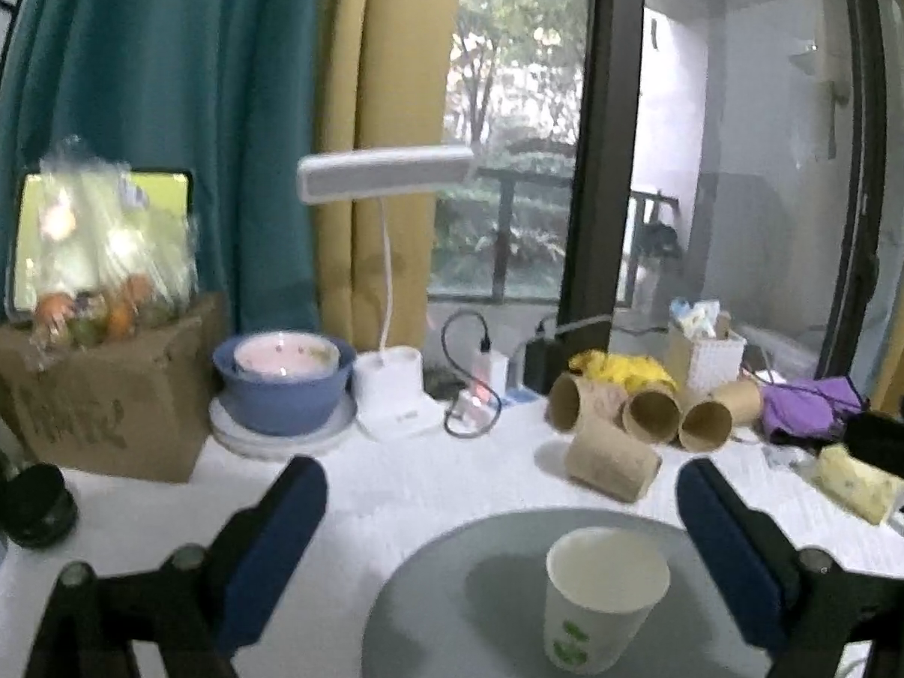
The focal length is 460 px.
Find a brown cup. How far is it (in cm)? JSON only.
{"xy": [606, 457], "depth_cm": 43.2}
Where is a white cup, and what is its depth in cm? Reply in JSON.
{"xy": [606, 579], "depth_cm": 22.7}
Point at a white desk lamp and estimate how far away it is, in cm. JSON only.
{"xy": [394, 403], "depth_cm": 54.6}
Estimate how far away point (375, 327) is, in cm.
55.3
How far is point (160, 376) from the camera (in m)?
0.312
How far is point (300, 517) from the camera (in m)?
0.091
